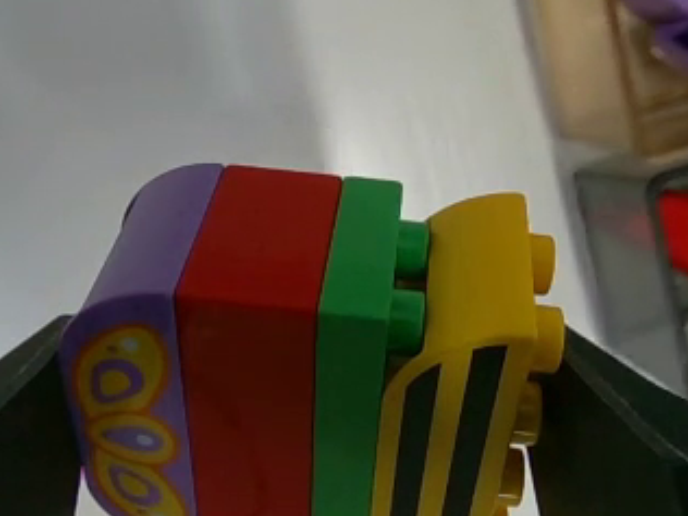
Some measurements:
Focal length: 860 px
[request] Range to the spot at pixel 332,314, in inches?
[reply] The depth is 4.4 in.
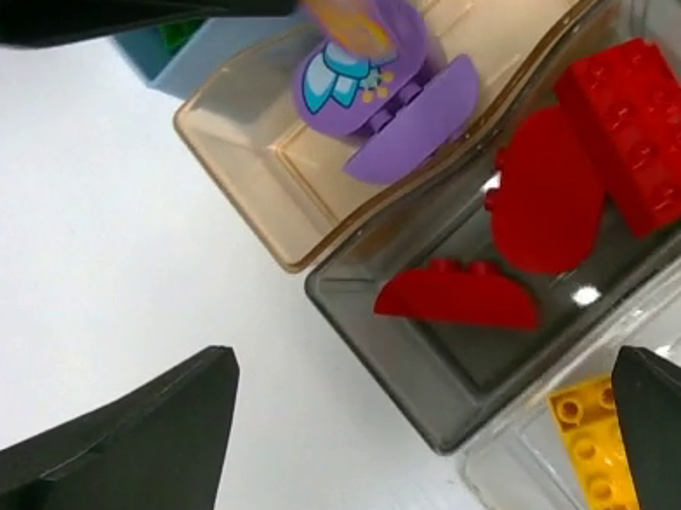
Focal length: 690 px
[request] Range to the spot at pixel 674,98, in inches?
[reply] The depth is 8.8 in.
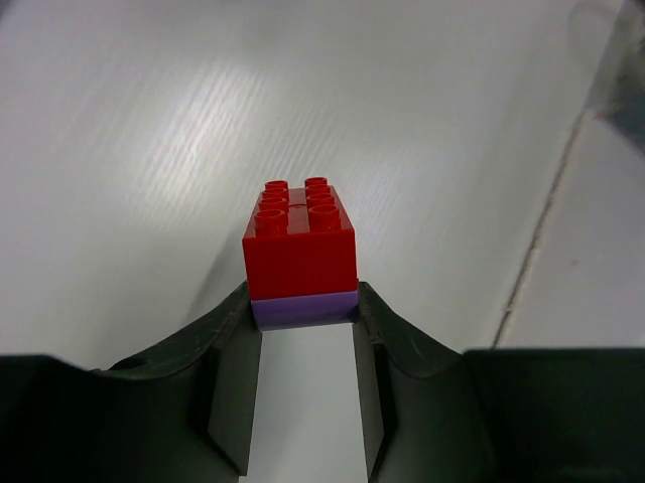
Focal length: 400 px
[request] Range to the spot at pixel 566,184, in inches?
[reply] The depth is 12.5 in.
